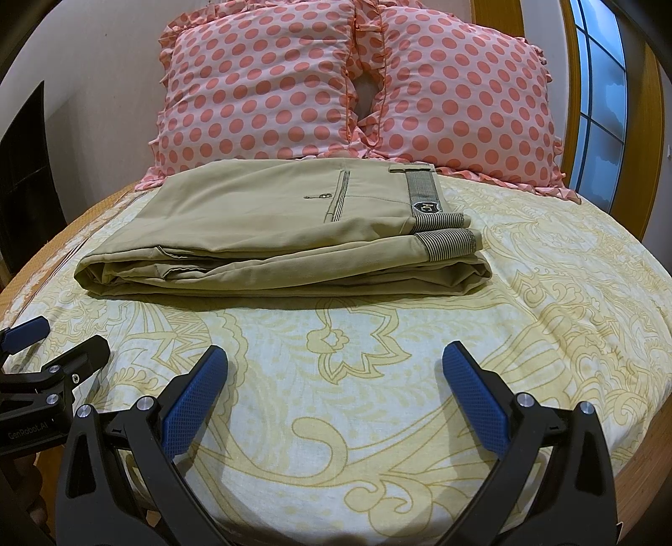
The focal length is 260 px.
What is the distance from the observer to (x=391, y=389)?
103 millimetres

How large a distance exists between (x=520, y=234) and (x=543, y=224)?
7.9cm

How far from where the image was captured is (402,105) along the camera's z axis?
1.269ft

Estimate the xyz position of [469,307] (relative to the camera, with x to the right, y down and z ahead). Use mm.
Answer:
(81, 20, 140)

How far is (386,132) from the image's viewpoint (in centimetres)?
41.8

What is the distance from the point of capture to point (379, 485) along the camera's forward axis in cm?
6.8

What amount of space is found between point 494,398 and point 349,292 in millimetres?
101

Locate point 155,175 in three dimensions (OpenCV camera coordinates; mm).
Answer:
(-439, -240, 485)

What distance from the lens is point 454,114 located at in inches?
13.79

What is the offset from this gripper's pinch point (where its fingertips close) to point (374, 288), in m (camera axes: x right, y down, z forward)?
(0.022, -0.028, 0.023)

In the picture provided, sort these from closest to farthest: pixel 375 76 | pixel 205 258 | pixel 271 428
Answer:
pixel 271 428, pixel 205 258, pixel 375 76

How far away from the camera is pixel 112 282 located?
0.485 ft

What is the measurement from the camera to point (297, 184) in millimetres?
258

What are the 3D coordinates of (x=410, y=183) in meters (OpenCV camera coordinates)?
(0.080, -0.097, 0.257)

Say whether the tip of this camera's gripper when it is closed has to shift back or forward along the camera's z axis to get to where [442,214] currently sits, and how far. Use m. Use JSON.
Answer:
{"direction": "forward", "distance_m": 0.021}

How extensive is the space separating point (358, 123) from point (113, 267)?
0.50 metres

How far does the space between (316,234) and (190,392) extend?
0.10 meters

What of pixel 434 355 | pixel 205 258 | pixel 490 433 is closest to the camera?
pixel 490 433

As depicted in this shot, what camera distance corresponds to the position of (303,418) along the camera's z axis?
9.2cm

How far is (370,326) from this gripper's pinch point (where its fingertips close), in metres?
0.02

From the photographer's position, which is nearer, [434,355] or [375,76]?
[434,355]

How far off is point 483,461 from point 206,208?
27.5cm

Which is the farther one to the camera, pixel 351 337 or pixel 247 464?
pixel 351 337

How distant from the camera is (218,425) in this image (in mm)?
86

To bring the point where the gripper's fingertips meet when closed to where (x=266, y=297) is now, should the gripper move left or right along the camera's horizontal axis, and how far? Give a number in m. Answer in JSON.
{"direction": "left", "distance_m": 0.042}

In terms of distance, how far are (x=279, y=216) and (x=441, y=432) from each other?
16.4 centimetres

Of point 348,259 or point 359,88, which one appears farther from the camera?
point 359,88
